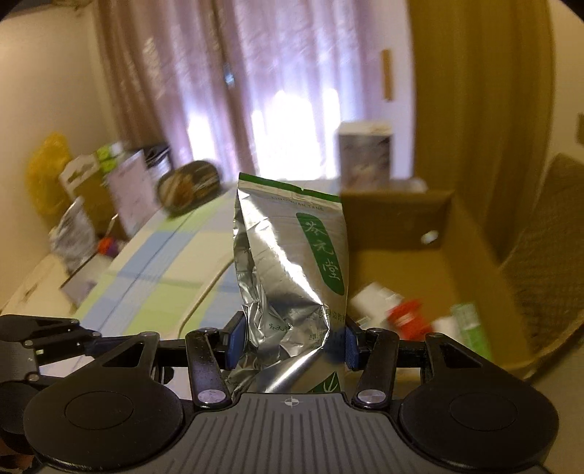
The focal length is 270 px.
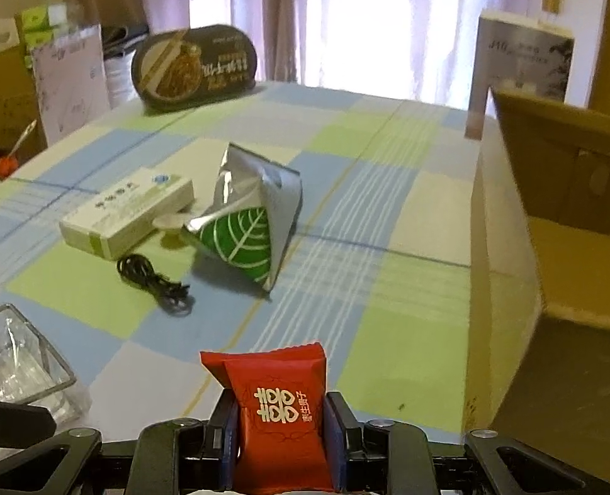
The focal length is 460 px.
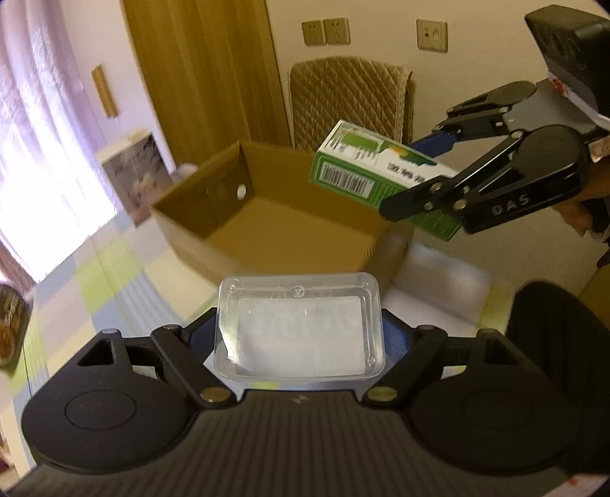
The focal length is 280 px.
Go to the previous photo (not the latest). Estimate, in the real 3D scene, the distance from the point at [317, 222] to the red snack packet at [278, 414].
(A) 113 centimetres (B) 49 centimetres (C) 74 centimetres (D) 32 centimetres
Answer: D
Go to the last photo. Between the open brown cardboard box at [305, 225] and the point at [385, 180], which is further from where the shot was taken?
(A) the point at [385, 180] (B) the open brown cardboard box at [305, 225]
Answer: B
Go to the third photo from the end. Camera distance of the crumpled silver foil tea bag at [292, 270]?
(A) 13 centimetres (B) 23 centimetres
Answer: A
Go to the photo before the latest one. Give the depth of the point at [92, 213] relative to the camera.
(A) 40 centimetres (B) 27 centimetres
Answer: A
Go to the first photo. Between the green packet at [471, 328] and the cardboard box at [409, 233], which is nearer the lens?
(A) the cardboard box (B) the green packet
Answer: B
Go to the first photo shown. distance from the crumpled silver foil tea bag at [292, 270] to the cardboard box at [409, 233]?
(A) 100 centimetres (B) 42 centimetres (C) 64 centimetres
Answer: B
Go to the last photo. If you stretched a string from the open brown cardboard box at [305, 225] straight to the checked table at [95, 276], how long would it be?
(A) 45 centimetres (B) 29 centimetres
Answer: A
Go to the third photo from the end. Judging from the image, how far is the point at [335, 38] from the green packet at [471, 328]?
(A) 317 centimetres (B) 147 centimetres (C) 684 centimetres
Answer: B
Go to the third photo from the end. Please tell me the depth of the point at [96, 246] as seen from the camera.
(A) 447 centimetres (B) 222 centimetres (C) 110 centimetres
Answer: C
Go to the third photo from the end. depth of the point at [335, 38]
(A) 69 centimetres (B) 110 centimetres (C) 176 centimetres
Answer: B
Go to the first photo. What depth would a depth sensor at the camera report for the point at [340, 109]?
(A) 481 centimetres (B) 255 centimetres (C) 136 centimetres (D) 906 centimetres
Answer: C
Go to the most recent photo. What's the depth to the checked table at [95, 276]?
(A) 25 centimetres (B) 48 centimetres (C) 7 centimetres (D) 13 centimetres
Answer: B
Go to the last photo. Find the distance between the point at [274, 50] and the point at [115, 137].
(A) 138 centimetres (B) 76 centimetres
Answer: B
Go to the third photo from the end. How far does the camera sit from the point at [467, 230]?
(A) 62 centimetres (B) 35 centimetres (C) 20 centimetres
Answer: B
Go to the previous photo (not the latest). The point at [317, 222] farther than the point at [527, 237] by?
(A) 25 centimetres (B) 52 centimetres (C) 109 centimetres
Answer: A
